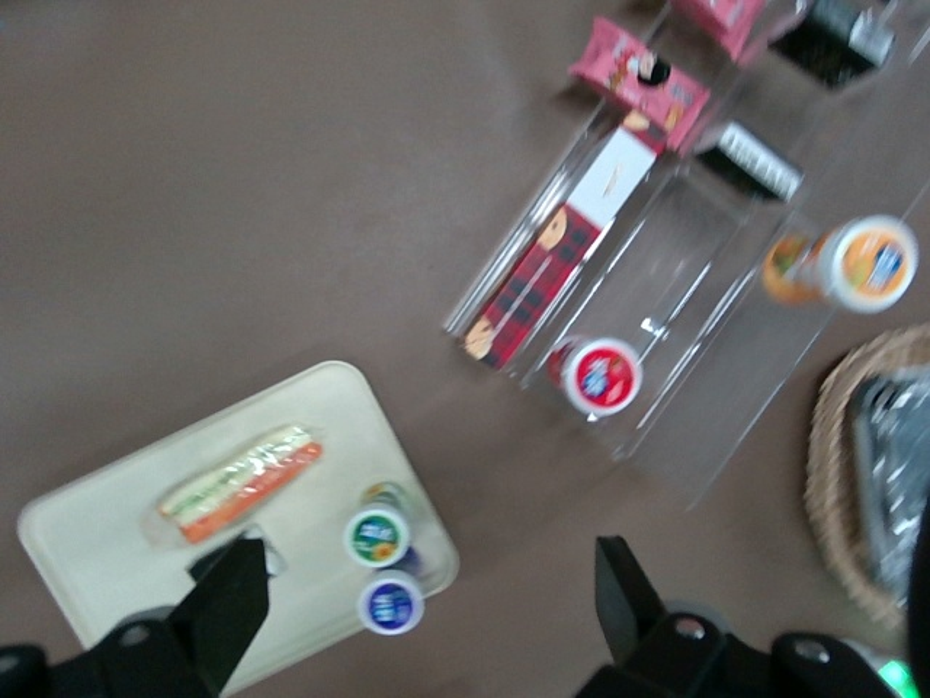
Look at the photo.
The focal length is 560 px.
What's the sandwich at pixel (x=240, y=480)'s width? approx. 5 cm
how big is the sandwich at pixel (x=240, y=480) lengthwise approx. 14 cm
Measure the straight-line distance from the cream tray at pixel (x=103, y=553) to the sandwich at pixel (x=240, y=480). approx. 20 cm
